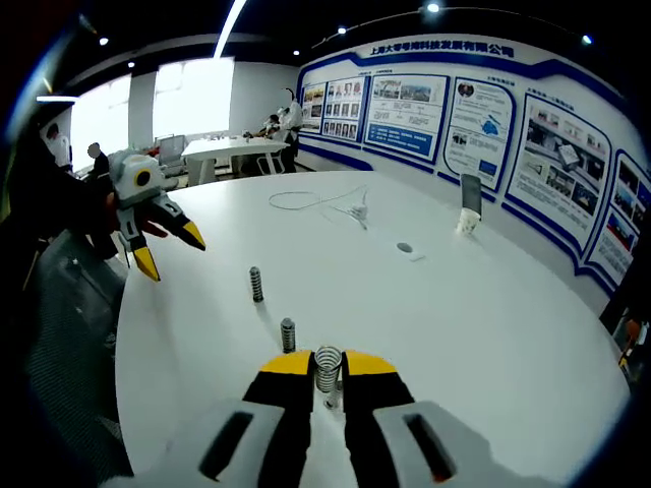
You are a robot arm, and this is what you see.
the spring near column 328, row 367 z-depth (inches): 4.3
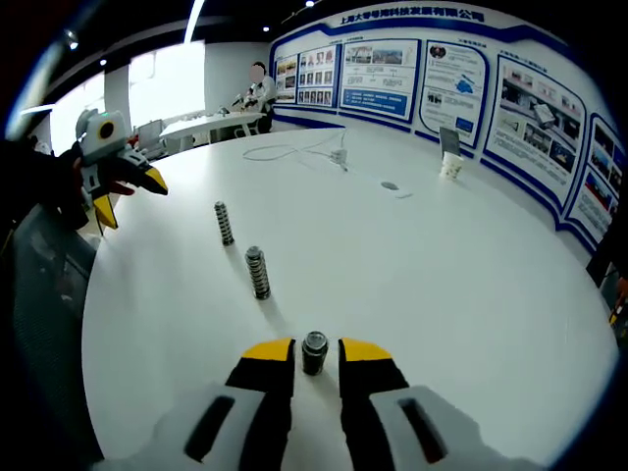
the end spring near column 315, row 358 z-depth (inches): 4.3
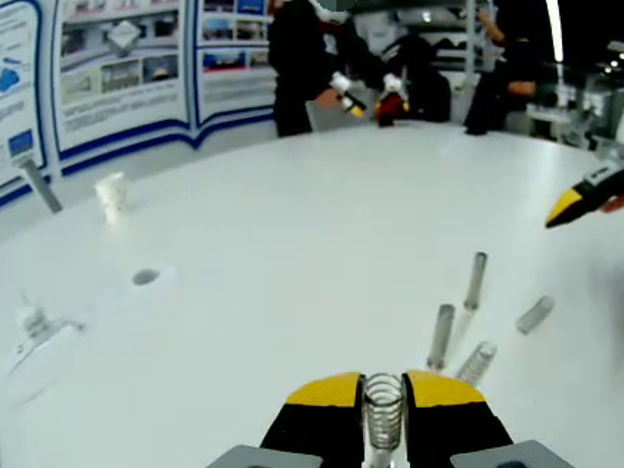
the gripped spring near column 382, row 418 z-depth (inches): 4.2
